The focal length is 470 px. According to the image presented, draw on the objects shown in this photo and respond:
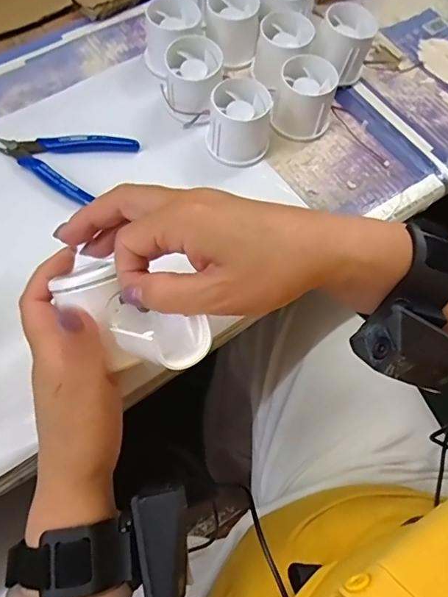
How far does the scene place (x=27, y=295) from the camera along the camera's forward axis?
11.31 inches

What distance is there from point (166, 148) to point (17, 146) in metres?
0.132

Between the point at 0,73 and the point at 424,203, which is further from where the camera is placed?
the point at 0,73

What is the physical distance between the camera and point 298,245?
22.7cm

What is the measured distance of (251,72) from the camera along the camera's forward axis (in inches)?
18.84

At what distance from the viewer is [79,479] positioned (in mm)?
263

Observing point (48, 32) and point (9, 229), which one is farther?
point (48, 32)

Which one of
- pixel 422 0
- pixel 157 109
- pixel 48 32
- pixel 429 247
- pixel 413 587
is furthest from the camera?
pixel 422 0

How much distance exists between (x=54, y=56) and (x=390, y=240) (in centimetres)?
41.2

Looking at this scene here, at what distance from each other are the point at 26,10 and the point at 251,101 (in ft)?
0.912

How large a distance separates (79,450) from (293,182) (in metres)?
0.290

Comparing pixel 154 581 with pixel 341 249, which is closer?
pixel 341 249

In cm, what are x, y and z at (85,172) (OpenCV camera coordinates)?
(-12.2, -11.1, 41.8)

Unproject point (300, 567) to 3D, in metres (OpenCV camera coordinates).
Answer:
(0.050, 0.176, 0.303)

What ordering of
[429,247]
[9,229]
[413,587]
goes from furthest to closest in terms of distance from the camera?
[9,229]
[429,247]
[413,587]

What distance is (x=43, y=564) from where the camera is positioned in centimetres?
25.2

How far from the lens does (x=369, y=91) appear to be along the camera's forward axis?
1.576ft

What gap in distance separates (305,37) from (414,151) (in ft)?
0.496

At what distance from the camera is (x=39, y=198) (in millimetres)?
407

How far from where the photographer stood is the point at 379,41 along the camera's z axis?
0.515 metres

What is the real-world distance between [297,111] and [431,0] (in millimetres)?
282

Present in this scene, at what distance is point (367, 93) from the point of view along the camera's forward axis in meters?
0.479

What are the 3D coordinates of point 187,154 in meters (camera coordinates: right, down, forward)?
(-0.034, -0.133, 0.436)
